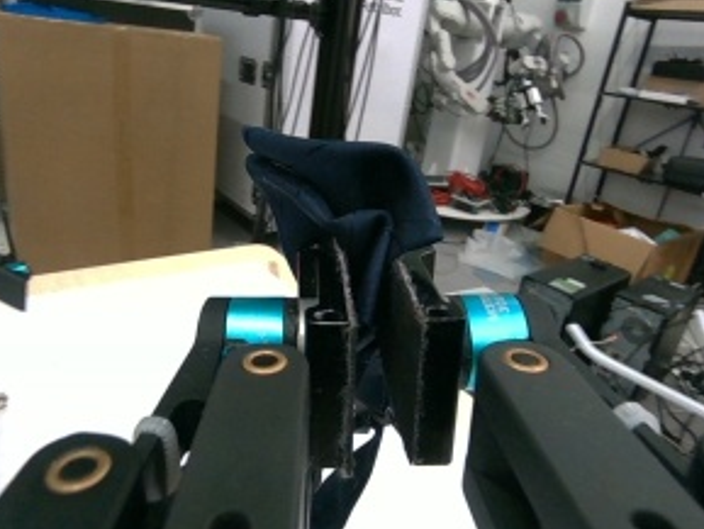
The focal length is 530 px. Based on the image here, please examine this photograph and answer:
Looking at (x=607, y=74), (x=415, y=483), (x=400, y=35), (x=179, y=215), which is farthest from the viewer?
(x=607, y=74)

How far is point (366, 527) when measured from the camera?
14.43 inches

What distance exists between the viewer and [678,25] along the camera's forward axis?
2851 mm

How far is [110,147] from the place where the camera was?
1803 millimetres

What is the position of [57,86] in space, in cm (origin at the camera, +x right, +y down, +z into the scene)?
(-96.0, -58.0, 163.5)

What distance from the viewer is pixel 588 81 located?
3185 mm

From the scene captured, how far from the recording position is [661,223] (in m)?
2.545

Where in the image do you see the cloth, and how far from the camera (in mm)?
[342,196], 124 mm

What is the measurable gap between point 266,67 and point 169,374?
1924 mm

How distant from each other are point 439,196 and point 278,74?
1.808 m

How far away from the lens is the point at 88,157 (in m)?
1.771

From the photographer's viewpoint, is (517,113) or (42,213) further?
(517,113)

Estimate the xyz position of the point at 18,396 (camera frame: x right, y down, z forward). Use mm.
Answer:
(-280, 111, 421)

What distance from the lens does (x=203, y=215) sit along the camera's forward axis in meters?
2.117

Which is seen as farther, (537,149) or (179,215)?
(537,149)

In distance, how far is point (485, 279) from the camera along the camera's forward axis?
2491 mm

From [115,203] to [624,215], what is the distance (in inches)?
90.61

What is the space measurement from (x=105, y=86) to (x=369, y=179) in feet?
6.245
